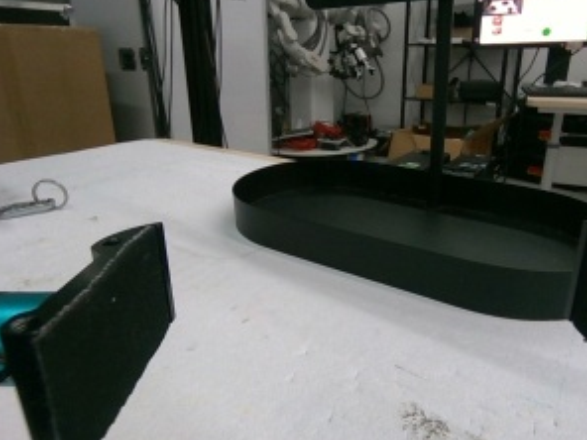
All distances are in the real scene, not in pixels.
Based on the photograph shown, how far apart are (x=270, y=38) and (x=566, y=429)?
2844 millimetres

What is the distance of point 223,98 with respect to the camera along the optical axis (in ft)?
8.09

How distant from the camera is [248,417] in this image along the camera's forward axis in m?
0.17

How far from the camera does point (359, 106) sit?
11.801 ft

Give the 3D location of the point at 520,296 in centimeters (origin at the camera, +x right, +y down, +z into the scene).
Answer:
(11.9, 4.0, 21.8)

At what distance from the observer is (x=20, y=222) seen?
0.39 m

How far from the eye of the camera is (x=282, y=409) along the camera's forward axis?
6.89 inches

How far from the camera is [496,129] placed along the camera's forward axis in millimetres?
2551

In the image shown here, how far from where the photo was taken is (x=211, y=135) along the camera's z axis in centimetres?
153.4

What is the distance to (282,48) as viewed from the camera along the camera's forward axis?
2.78 metres

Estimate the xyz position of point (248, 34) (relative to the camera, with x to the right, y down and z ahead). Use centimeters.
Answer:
(-24.5, -104.2, 244.7)

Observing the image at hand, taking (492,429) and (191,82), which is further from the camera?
(191,82)

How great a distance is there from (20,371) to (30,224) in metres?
0.38

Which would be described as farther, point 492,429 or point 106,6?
point 106,6

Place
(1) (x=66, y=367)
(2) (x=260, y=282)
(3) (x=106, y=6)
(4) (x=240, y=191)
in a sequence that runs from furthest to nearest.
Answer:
(3) (x=106, y=6) → (4) (x=240, y=191) → (2) (x=260, y=282) → (1) (x=66, y=367)

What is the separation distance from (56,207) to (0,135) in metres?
1.65

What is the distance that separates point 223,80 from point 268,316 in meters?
2.37

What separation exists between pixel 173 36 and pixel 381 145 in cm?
210.3

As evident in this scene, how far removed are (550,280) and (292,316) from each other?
136 millimetres

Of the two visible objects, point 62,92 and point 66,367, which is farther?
point 62,92

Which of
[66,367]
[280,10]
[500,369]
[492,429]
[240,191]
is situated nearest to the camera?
[66,367]

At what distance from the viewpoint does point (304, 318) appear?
23.3 cm

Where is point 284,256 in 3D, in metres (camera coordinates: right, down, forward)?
(-0.006, 0.026, 0.304)
